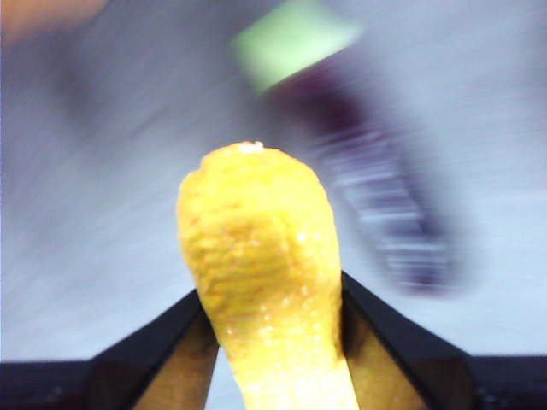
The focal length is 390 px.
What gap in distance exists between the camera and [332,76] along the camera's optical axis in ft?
0.624

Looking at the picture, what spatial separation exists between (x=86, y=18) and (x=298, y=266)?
0.136 m

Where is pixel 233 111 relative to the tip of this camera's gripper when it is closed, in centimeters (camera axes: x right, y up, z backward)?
(-2.2, 7.1, -5.0)

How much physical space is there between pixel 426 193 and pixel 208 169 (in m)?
0.168

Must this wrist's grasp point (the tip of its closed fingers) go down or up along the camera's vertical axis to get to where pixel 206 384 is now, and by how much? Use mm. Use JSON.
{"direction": "down", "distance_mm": 21}

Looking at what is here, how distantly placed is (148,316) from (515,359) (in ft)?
0.527

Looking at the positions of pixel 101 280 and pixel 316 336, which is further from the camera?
pixel 101 280

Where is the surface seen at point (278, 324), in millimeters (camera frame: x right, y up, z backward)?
(0, -29, -95)

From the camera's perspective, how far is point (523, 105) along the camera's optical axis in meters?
0.229

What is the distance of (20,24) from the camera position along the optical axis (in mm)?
149

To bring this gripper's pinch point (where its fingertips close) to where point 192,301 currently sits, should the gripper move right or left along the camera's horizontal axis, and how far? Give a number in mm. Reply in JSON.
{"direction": "left", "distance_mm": 22}

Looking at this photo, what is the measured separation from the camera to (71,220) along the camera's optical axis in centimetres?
17.4

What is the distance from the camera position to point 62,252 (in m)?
0.176

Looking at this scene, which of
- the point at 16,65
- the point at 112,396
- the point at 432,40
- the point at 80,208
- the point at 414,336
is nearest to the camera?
the point at 112,396

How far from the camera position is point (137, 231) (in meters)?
0.184

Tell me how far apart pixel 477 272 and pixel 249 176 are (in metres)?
0.223

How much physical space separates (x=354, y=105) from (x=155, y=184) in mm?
106

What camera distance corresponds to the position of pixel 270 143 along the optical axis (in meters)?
0.192

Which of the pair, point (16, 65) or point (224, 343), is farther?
point (16, 65)

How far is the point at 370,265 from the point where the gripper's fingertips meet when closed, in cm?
11.1

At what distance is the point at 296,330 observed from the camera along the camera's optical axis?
0.317 ft

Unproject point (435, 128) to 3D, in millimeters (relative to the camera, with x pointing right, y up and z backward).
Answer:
(86, 43, -216)

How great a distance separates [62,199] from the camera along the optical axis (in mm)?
171

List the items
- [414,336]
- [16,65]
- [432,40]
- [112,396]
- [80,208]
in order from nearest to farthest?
[112,396] < [414,336] < [16,65] < [80,208] < [432,40]

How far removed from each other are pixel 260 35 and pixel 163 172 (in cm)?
7.6

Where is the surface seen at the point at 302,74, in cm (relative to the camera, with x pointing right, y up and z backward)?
(1.1, 6.3, -18.6)

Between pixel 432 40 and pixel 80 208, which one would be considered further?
pixel 432 40
